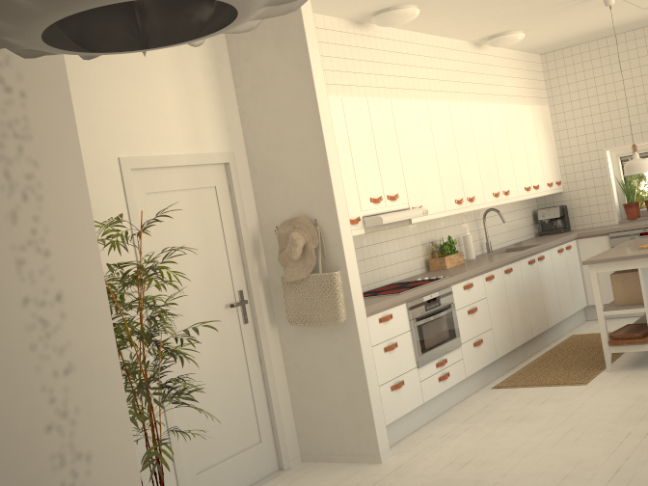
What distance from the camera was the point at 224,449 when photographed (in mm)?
5027

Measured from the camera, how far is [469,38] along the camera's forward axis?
764 centimetres

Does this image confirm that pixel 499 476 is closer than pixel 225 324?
Yes

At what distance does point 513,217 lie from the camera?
898 centimetres

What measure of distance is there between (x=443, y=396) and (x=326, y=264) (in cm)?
158

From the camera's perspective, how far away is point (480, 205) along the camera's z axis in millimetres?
7543

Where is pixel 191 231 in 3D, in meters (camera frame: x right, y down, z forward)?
(-0.78, -0.07, 5.04)

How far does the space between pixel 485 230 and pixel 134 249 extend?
4386 mm

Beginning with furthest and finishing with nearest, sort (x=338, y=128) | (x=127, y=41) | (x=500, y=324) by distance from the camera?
(x=500, y=324) > (x=338, y=128) > (x=127, y=41)

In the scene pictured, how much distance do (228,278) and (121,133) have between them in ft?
3.70

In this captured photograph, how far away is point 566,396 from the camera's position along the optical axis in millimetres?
5972

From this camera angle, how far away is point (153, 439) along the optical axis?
4.08m

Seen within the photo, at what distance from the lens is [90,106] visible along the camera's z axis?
4.49 m

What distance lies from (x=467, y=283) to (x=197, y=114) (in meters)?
2.60

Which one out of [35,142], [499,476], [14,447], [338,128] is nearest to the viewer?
[14,447]

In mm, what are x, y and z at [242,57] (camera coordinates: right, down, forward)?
(-516, -1177, 5416)

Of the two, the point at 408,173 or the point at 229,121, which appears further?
the point at 408,173

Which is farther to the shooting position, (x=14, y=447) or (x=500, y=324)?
(x=500, y=324)

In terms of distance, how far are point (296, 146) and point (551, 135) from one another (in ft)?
15.9

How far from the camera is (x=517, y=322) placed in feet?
23.9

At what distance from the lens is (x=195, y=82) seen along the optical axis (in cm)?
518

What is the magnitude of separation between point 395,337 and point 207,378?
1321 millimetres

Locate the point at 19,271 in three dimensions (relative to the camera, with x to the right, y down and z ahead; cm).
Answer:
(-70, 7, 199)
